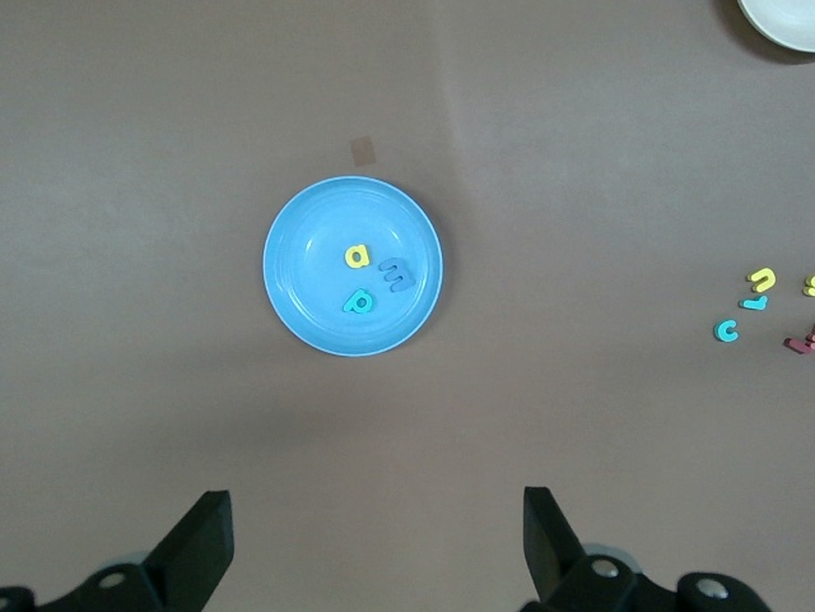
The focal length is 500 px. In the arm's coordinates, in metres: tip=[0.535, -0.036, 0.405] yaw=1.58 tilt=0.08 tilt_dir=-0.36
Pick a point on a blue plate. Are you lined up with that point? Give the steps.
Blue plate: at (347, 306)
Spot straight below the gripper: (412, 308)
Gap right in the image ≈ -0.075 m
Gap up in the image ≈ 0.003 m
Image right, in the arm's axes = (cos(yaw), sin(yaw)) = (cos(1.58), sin(1.58)) = (-0.009, 1.000)
Image up, in the arm's axes = (-sin(yaw), cos(yaw)) = (-1.000, -0.009)
Move = gap right × image right + gap up × image up = -0.075 × (-0.009, 1.000) + 0.003 × (-1.000, -0.009) = (-0.002, -0.075) m
New position = tip + move = (0.535, -0.036) + (-0.002, -0.075) = (0.533, -0.111) m
Distance to move = √((-0.002)² + (-0.075)²) = 0.075 m
Lined up (within 0.02 m)? 0.075 ≥ 0.02, so no
